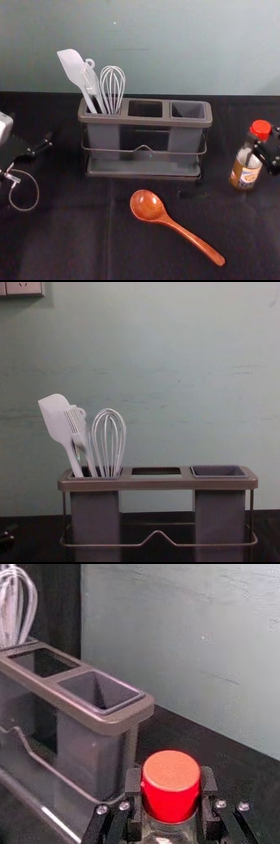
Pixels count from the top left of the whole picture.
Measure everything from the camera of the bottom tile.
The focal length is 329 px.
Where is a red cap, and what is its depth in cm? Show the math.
Pixel: (170, 783)
Endpoints: (171, 750), (171, 824)
Size in the image = 824 - 750 = 74 px
Real size ≈ 3.0 cm
Distance from the camera = focal length * real size / size in the image = 329 * 3.0 / 74 = 13.3 cm
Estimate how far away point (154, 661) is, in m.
0.960
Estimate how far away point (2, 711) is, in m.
0.361
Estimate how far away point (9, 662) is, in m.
0.308
